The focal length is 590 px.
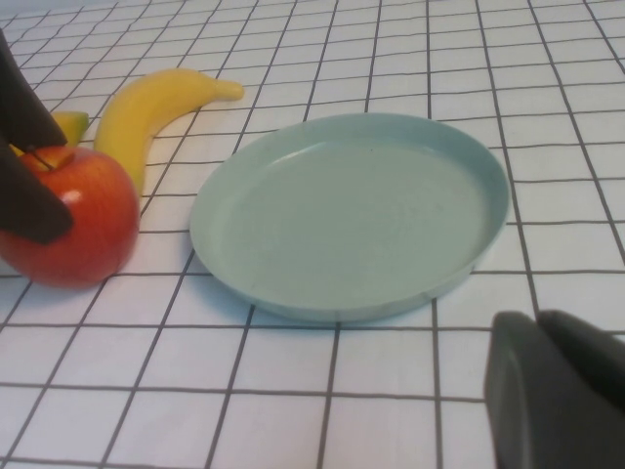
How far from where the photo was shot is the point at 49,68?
0.64 m

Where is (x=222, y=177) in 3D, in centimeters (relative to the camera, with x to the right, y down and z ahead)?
(-5.9, -4.7, 39.6)

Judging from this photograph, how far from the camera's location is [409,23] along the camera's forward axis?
595 mm

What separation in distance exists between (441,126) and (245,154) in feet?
0.44

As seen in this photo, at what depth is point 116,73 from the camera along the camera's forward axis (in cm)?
60.5

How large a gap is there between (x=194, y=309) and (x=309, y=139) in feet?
0.54

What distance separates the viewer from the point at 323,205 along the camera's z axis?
15.00 inches

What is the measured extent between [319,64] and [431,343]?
0.34 m

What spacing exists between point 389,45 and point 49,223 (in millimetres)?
380

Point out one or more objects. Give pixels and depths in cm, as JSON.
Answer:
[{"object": "held apple", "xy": [79, 225], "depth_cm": 31.3}]

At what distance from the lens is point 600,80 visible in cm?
45.9

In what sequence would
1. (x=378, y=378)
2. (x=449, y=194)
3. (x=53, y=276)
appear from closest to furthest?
(x=378, y=378) → (x=53, y=276) → (x=449, y=194)

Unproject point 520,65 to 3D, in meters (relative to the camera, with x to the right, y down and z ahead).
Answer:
(0.173, -0.150, 0.494)

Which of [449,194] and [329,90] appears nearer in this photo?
[449,194]

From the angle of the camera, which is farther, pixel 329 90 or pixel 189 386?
pixel 329 90

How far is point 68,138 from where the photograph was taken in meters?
0.47

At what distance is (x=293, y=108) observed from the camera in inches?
19.42

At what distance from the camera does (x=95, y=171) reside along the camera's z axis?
0.33m
